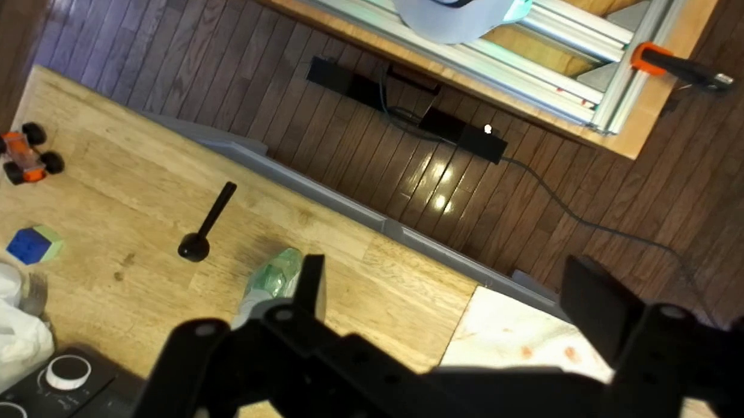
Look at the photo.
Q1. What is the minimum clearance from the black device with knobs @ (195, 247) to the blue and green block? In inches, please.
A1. 6.2 inches

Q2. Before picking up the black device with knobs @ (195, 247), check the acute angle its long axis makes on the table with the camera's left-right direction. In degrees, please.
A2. 65 degrees

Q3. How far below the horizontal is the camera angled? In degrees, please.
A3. 87 degrees

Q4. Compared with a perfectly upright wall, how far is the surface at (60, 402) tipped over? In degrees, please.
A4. 16 degrees

